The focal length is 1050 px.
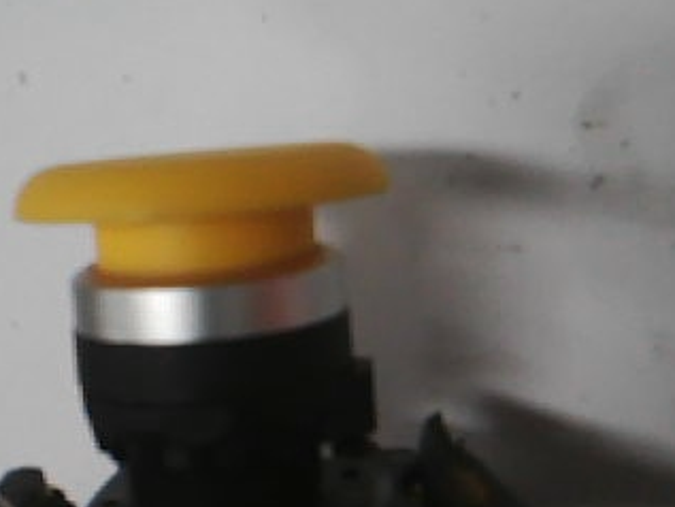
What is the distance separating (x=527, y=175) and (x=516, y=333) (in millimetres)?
19

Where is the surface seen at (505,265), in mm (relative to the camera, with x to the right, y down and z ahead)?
(20, 1, 132)

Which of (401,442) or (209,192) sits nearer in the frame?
(209,192)

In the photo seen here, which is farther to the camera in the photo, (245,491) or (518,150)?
(518,150)

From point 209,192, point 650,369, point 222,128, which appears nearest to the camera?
point 209,192

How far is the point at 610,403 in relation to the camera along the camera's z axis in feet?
0.419

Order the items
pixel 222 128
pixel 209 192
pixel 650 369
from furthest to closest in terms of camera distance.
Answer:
pixel 222 128
pixel 650 369
pixel 209 192

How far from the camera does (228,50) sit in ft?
0.485

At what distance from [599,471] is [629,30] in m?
0.051

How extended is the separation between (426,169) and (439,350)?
23mm

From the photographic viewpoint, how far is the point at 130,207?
99mm

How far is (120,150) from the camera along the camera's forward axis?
0.158m

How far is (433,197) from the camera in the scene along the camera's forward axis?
0.136 metres

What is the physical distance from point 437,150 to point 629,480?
0.045 meters

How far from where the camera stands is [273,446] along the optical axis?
0.324 ft

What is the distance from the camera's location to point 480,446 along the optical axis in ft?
0.443

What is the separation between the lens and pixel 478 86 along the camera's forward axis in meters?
0.132

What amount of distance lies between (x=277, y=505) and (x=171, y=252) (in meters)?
0.026

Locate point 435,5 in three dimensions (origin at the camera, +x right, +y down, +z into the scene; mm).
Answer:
(12, -31, 134)

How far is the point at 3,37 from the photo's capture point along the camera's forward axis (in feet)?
0.548

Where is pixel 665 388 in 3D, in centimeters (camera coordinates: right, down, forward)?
(3.7, 1.5, 12.5)

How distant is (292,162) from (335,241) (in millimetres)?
41

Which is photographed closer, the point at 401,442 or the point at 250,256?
the point at 250,256
